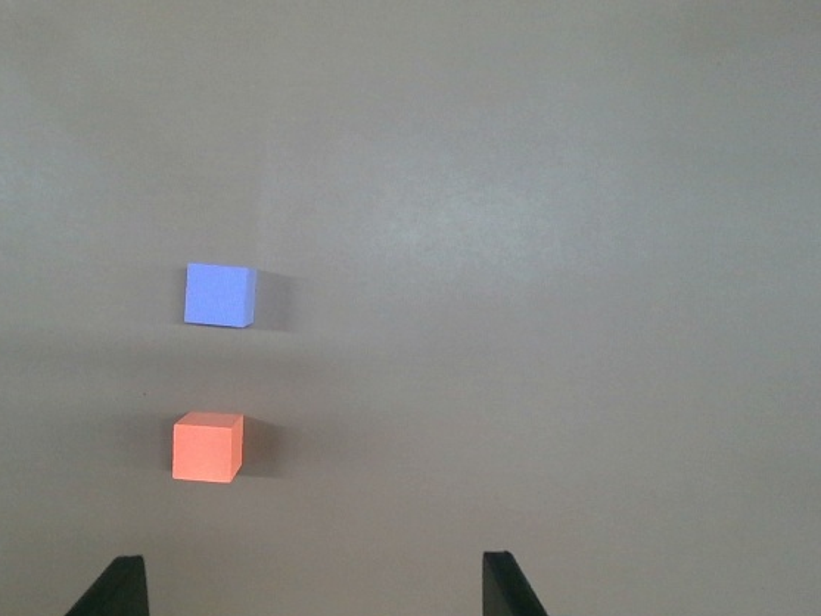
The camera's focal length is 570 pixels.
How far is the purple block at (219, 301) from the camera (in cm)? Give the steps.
True size ≈ 6.0 cm
Opposite edges: (217, 326), (222, 266)
Apparent size = √((222 - 217)² + (326 - 266)²) = 60 px
Distance from the camera = focal length · true size / apparent size = 570 · 6.0 / 60 = 57.0 cm
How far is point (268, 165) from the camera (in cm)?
61.3
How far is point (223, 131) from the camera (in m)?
0.609
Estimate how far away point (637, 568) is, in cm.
66.8
